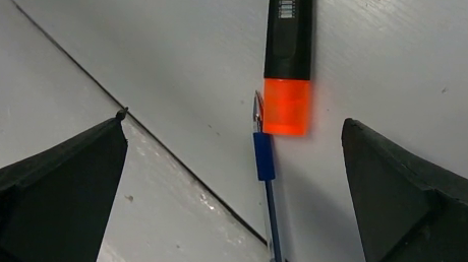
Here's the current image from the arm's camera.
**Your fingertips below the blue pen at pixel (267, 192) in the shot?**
No.

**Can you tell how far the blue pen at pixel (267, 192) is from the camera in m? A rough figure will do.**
0.24 metres.

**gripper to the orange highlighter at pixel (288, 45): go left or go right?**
Right.

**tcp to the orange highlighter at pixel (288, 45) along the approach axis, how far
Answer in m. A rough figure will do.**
0.08 metres.

